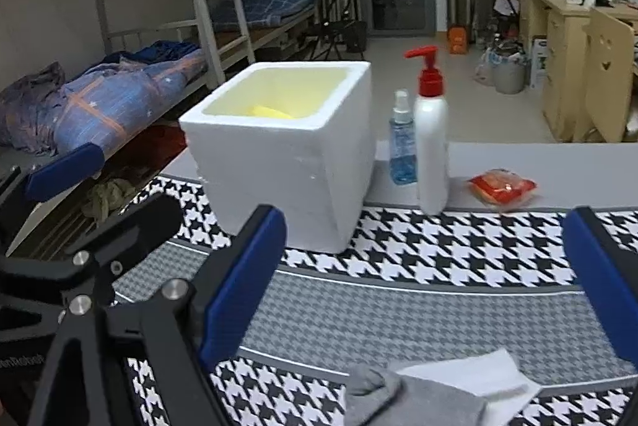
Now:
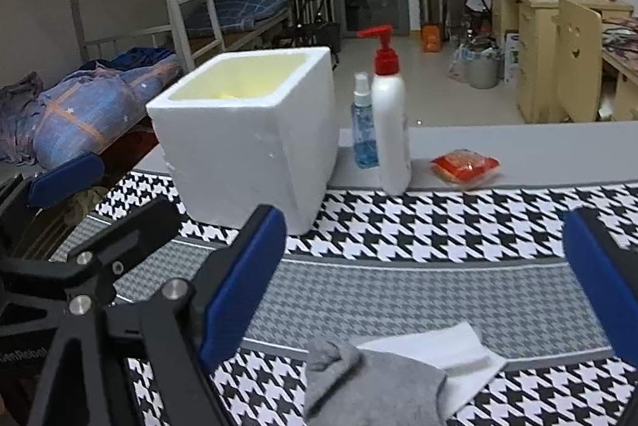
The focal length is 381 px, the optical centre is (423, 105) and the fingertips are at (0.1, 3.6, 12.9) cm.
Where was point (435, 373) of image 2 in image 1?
[475, 401]
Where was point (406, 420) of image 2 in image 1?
out of view
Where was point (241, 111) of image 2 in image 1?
[282, 132]
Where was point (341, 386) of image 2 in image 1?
[383, 413]
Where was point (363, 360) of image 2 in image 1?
[404, 387]
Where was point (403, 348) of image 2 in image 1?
[443, 375]
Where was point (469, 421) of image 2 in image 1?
out of view
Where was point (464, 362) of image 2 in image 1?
[502, 389]
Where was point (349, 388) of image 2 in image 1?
[390, 415]
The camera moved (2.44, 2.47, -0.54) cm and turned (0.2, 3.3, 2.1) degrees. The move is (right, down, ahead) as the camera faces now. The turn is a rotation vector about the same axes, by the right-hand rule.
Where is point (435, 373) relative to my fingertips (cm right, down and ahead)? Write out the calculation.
Match in image 1: (475, 401)
Lens distortion: too large to triangulate
Estimated depth ≈ 21.4 cm
Right of the camera ≈ 0.9 cm
Down from the camera ≈ 18.4 cm
From the fingertips = (right, down, depth) - fingertips = (0.9, 18.4, 21.4) - (0.1, 3.6, 12.9) = (0.8, 14.8, 8.5) cm
Is that point where the fingertips would close? no
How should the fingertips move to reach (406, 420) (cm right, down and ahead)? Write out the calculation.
Match in image 1: out of view, so can't triangulate
Estimated depth ≈ 17.9 cm
Right of the camera ≈ -1.0 cm
Down from the camera ≈ 19.9 cm
From the fingertips = (right, down, depth) - fingertips = (-1.0, 19.9, 17.9) - (0.1, 3.6, 12.9) = (-1.1, 16.3, 5.0) cm
Is that point where the fingertips would close? no
